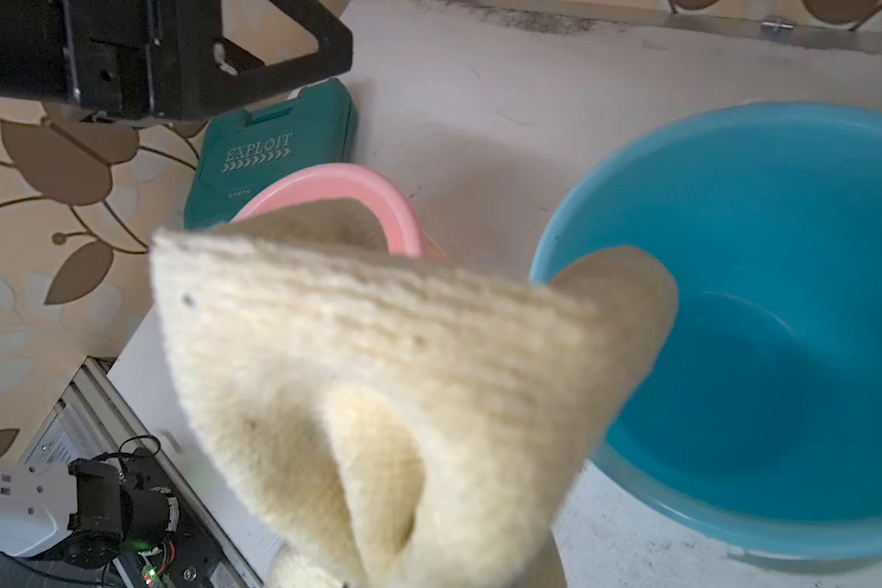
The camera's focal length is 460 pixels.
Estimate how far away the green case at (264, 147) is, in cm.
65.0
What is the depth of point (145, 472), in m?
0.58
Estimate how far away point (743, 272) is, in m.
0.35
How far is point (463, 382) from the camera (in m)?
0.05
